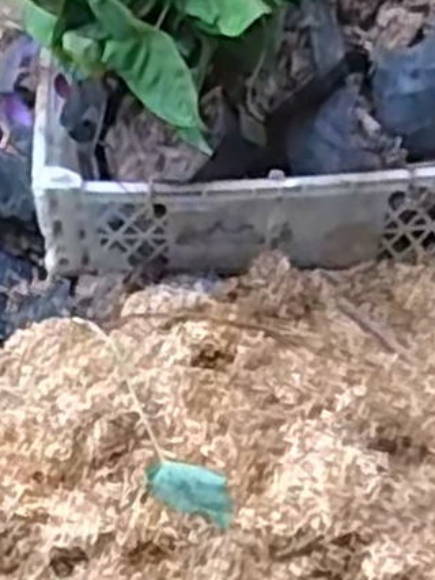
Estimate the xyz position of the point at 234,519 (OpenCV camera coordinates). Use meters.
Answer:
(0.011, 0.151, 0.650)

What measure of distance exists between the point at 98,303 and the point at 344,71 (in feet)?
0.917

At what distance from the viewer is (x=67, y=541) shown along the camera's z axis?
25.87 inches

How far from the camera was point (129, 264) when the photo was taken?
2.854 ft

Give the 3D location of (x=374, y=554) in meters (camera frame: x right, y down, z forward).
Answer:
(0.102, 0.172, 0.643)

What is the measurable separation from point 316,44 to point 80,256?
0.260 m

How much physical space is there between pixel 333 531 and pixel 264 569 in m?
0.056

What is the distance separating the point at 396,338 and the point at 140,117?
28.5 centimetres

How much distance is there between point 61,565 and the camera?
0.662m

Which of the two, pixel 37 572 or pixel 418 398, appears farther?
pixel 418 398

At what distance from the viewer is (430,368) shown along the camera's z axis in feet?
2.742

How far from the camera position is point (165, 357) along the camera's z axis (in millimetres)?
744

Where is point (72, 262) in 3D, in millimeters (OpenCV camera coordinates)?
(-127, -23, 875)

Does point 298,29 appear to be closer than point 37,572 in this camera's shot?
No

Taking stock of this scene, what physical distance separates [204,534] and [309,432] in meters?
0.098

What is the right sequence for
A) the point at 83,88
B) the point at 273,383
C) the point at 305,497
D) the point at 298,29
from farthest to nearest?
1. the point at 83,88
2. the point at 298,29
3. the point at 273,383
4. the point at 305,497

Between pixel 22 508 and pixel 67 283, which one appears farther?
pixel 67 283

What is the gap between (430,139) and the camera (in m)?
0.829

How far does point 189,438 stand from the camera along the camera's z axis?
2.232ft

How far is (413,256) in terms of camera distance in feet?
2.905

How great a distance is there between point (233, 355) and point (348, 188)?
17.3cm

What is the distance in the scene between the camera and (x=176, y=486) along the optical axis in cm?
65.6

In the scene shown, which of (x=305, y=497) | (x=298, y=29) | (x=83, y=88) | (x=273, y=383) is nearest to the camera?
(x=305, y=497)
